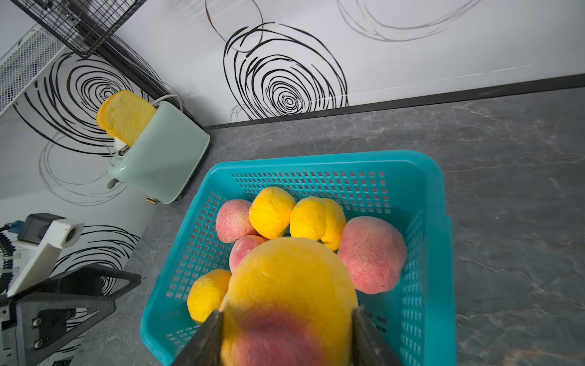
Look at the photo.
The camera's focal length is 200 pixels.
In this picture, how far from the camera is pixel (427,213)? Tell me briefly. It's about 17.3 centimeters away.
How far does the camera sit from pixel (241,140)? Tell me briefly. 57.9 centimeters.
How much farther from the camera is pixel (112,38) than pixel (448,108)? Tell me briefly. Around 24.6 centimeters deeper.
